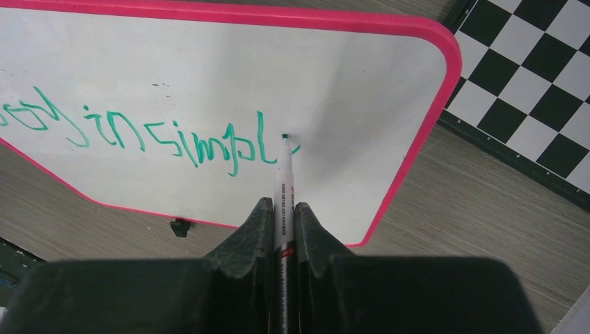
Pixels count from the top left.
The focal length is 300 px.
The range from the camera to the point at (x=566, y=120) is 30.7cm.
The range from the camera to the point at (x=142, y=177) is 28.6cm.
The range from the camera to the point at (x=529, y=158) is 31.9cm.
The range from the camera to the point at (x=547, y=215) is 34.3cm.
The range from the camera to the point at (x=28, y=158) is 29.6cm.
